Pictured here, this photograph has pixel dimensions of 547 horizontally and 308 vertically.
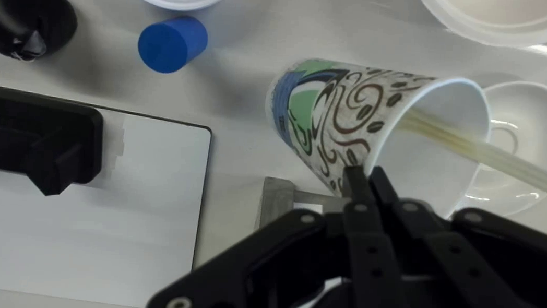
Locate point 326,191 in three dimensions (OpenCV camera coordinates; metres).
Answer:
(0.047, 0.033, 0.335)

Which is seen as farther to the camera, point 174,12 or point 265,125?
point 265,125

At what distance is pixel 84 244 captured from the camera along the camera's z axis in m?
0.360

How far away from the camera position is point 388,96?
15.8 centimetres

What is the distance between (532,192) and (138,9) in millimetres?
348

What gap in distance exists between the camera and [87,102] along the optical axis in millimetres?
309

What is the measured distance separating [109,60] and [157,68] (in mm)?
79

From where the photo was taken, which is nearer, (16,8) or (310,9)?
(16,8)

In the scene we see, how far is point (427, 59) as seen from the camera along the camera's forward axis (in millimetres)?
288

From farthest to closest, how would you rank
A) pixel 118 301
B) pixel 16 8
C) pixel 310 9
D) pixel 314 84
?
1. pixel 118 301
2. pixel 310 9
3. pixel 16 8
4. pixel 314 84

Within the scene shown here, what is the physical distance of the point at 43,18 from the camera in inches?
9.59

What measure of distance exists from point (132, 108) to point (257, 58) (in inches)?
4.24

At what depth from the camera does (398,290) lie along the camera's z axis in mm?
82

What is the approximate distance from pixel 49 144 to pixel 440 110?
0.257 m

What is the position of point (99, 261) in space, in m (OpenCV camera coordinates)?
(-0.160, 0.099, 0.368)

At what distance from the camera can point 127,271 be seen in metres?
0.374

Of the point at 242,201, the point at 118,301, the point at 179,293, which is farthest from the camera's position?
the point at 118,301

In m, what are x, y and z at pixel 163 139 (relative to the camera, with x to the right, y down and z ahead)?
(-0.089, -0.012, 0.316)

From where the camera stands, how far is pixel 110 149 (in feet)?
1.048

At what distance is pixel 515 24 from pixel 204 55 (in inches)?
8.47

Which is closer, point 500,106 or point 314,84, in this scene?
point 314,84

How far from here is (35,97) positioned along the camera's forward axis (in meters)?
0.296

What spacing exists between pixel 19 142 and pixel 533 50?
1.295ft
